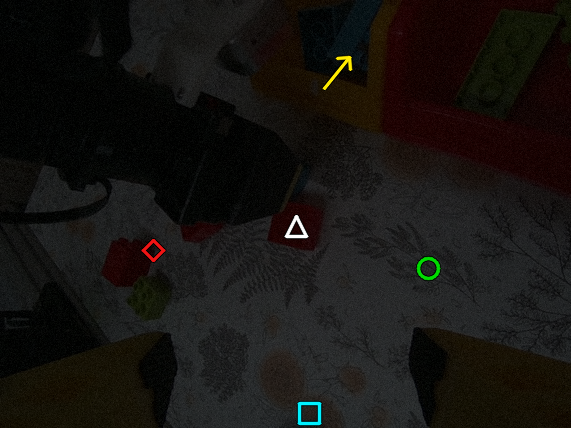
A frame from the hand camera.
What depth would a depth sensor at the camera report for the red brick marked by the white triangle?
The depth is 0.254 m.
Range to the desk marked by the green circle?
Maybe 0.223 m.
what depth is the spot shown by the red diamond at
Approximately 0.366 m.
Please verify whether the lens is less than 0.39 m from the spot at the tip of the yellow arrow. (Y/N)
Y
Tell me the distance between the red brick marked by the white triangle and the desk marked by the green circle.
Approximately 0.094 m.
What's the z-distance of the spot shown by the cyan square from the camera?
Roughly 0.250 m.
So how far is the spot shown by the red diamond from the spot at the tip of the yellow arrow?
Roughly 0.267 m in a straight line.
